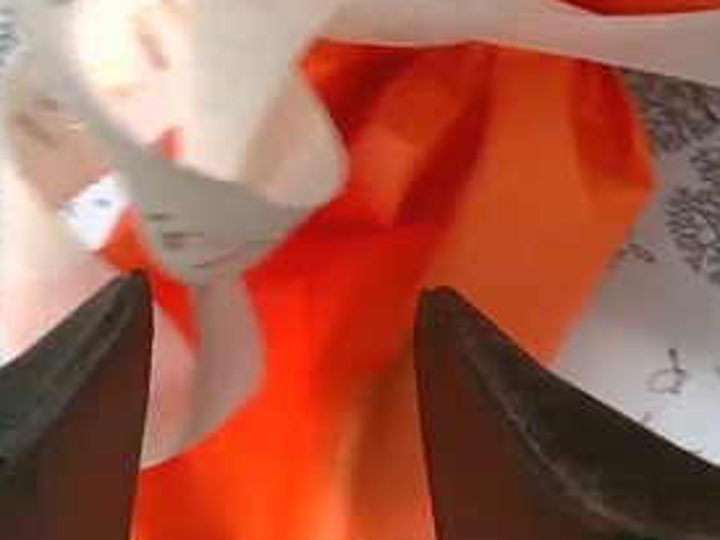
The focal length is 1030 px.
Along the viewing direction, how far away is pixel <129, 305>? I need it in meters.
~0.134 m
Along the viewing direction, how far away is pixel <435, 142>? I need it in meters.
~0.165 m
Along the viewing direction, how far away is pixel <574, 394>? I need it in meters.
~0.105 m
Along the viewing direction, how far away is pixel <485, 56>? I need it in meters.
~0.166 m
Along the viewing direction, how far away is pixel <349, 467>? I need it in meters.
~0.163 m
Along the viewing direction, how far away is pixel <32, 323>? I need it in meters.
~0.157 m
